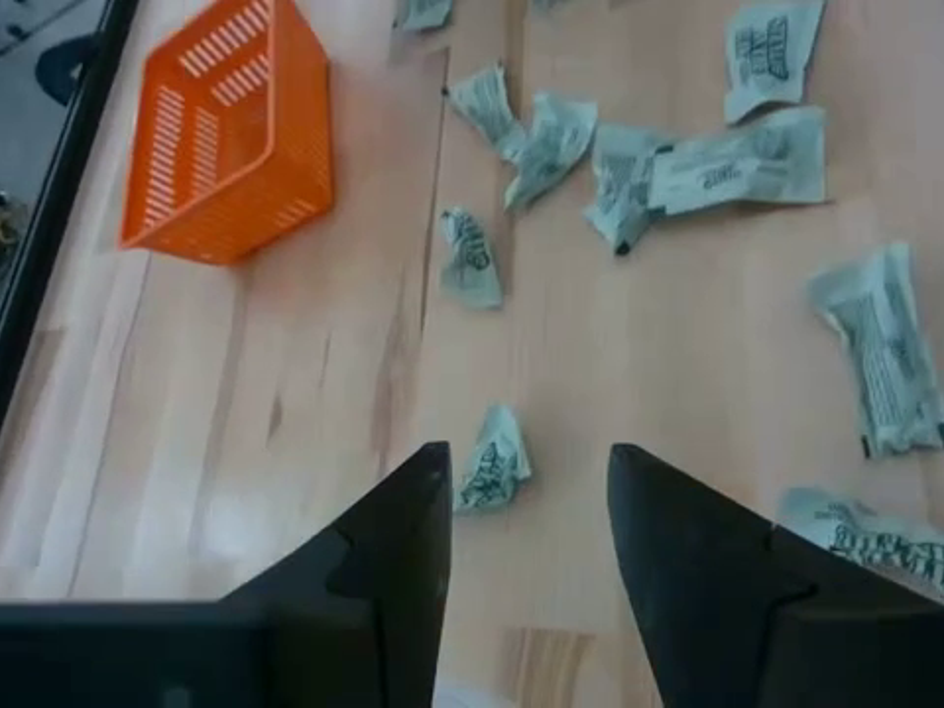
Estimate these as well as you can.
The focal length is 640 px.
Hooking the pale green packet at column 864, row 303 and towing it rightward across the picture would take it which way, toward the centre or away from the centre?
away from the centre

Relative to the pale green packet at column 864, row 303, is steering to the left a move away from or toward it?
away from

